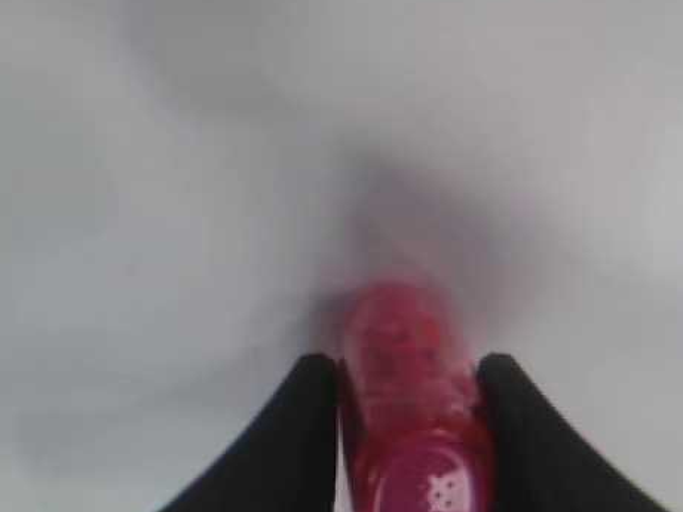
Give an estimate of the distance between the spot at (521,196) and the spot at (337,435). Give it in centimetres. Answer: 4.8 centimetres
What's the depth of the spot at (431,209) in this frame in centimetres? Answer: 11.6 centimetres
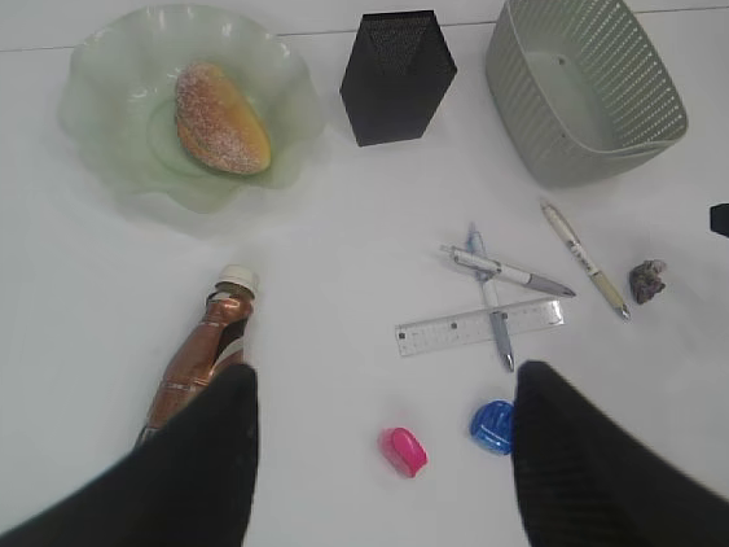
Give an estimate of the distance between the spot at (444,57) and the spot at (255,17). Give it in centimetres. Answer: 22.5 centimetres
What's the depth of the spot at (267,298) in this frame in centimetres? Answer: 56.0 centimetres
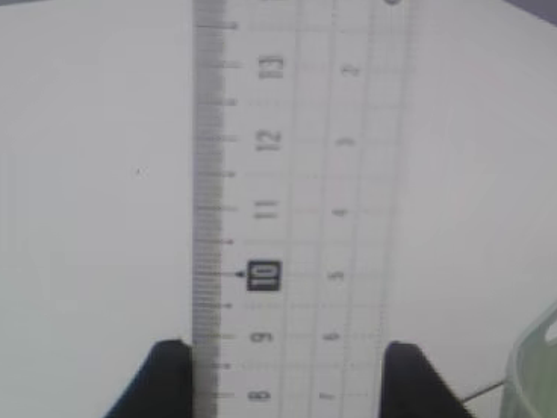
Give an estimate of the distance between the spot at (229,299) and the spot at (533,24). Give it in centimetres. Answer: 74.1 centimetres
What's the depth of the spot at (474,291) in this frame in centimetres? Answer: 43.3 centimetres
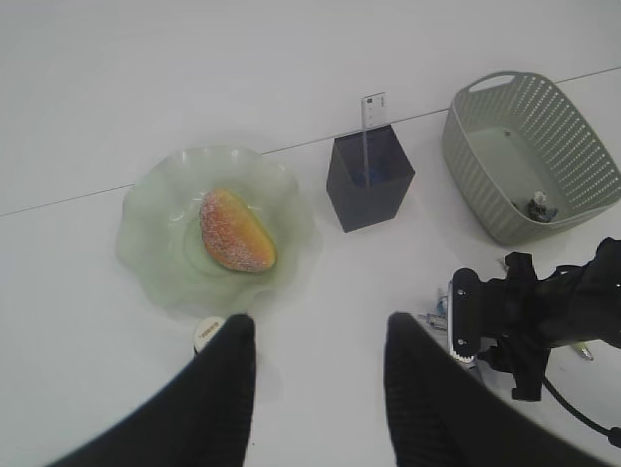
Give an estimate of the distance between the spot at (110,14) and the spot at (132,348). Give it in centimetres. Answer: 53.3 centimetres
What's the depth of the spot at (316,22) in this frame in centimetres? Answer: 78.8 centimetres
